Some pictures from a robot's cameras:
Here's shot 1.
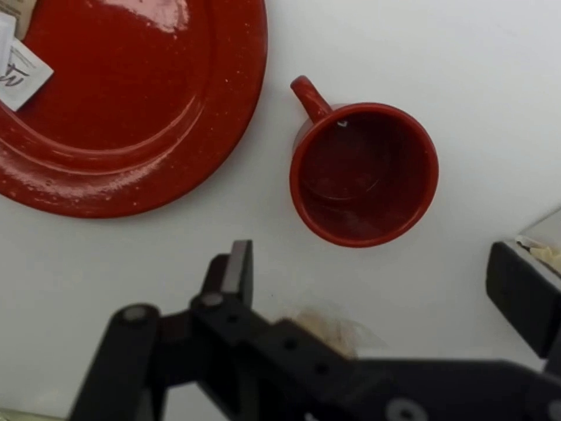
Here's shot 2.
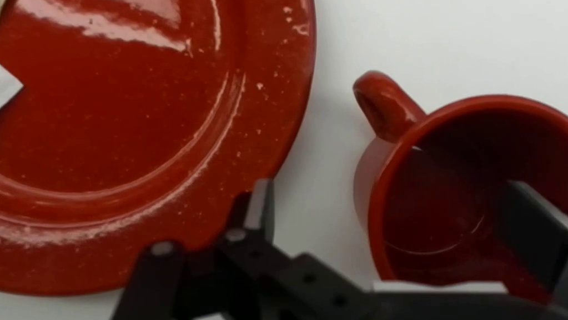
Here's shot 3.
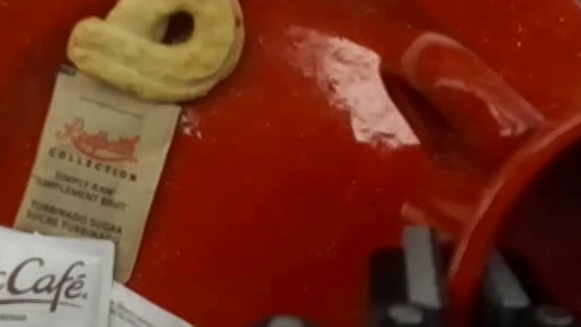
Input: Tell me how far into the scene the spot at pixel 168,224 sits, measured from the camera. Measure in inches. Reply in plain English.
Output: Roughly 10.6 inches.
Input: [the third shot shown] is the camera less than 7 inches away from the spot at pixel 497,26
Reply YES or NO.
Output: NO.
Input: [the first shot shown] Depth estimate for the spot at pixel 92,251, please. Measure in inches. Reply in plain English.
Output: It's roughly 14.1 inches from the lens.
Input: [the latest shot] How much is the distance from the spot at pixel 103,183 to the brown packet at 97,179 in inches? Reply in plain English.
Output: approx 0.1 inches
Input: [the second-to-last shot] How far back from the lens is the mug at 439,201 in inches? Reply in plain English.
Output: The mug at 439,201 sits about 8.7 inches away.
